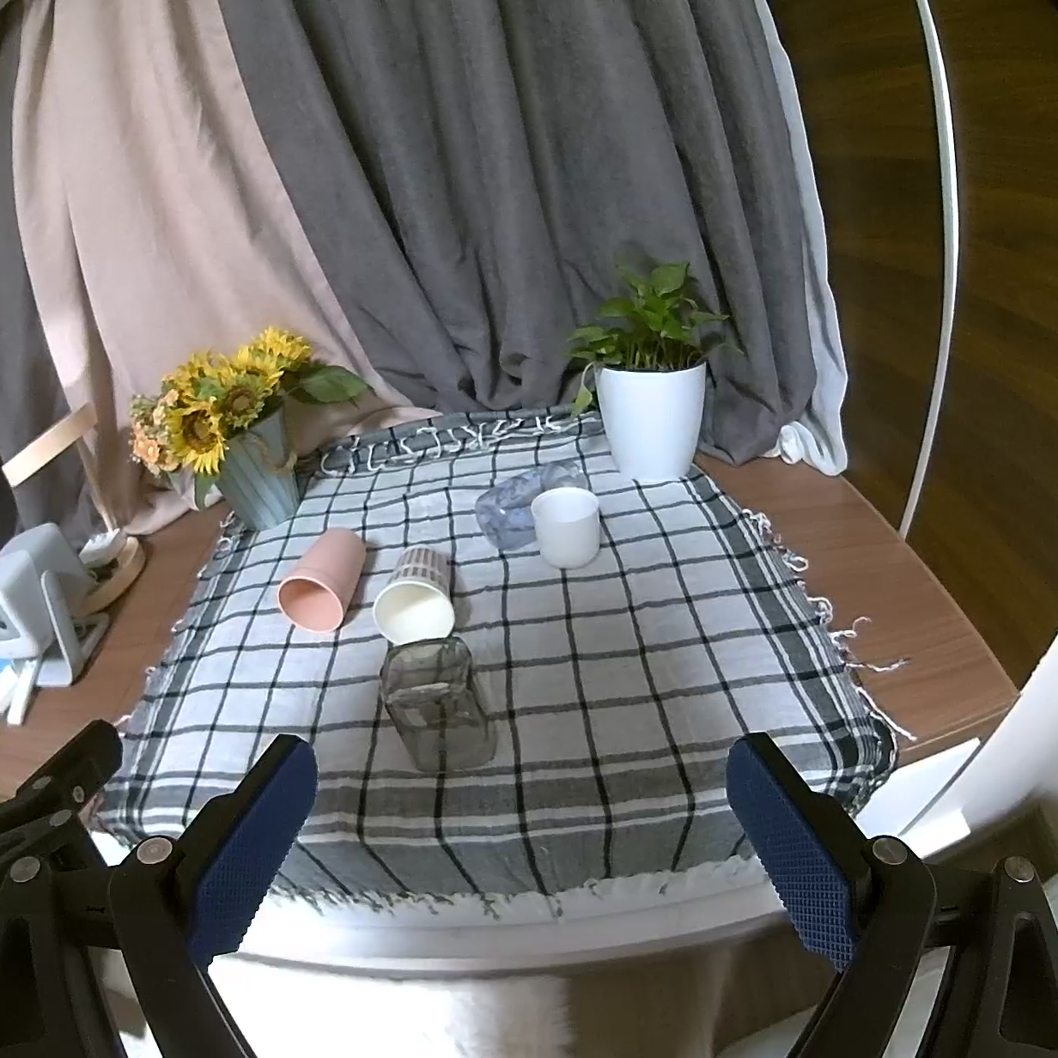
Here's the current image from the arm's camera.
**Question:** The white plant pot near [653, 412] vs the white cup near [562, 513]: which is smaller in real life?
**Answer:** the white cup

**Question:** To reach the white potted plant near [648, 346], which vertical direction in the picture must the white cup near [562, 513] travel?
**Answer:** up

**Question:** which way does the pink cup near [319, 586] need to move to get to the white potted plant? left or right?
**Answer:** right

